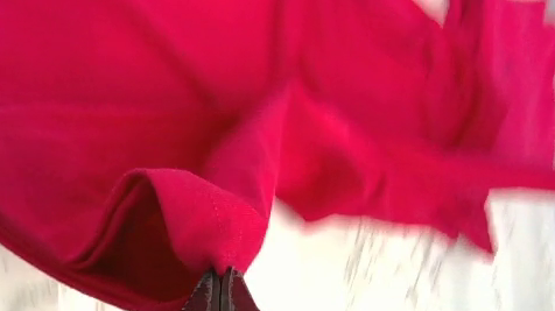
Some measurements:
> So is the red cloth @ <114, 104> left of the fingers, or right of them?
left
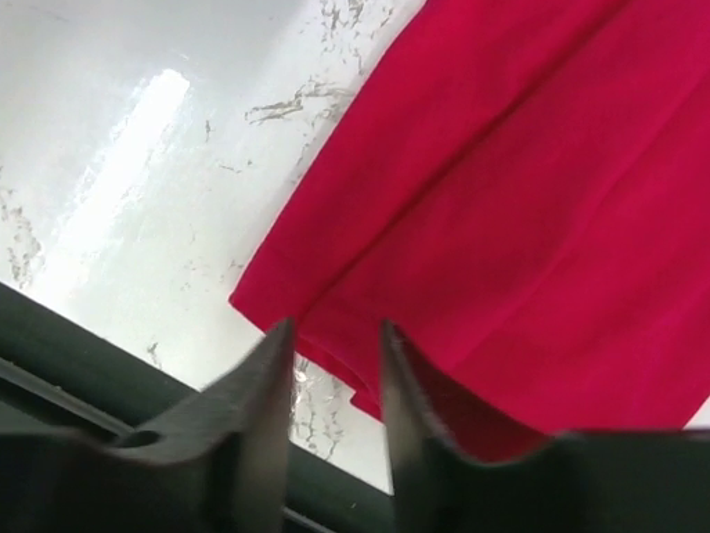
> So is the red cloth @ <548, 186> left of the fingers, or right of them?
right
